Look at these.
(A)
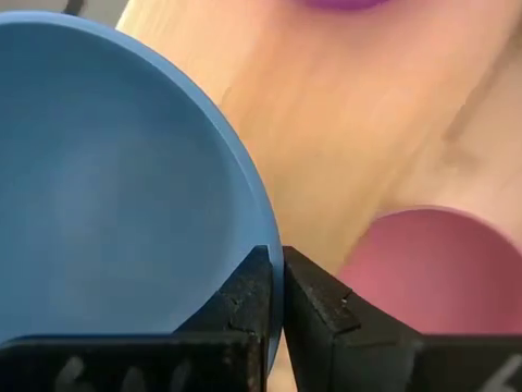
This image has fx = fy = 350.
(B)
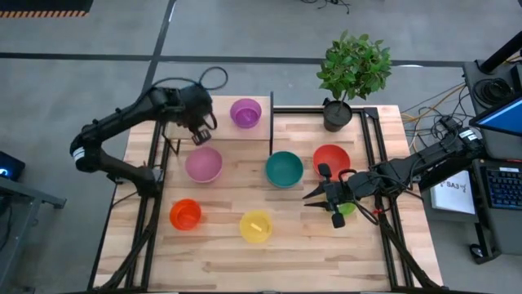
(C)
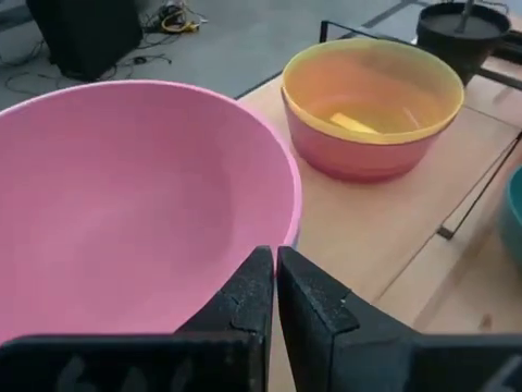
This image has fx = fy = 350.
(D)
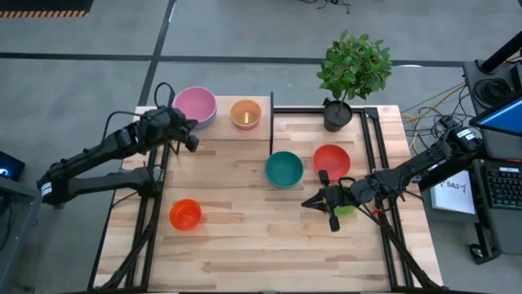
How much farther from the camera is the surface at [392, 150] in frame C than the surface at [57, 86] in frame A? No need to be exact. 99 millimeters.
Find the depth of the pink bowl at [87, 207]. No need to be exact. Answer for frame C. Around 184 millimeters.
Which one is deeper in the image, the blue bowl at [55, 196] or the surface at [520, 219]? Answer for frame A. The surface at [520, 219].
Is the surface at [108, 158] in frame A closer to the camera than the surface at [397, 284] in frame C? Yep.
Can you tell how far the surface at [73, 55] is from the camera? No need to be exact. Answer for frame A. Around 107 millimeters.
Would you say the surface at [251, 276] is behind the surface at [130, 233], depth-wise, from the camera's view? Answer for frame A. Nope.
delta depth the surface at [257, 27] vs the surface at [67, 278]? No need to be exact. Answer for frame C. Around 2500 millimeters.
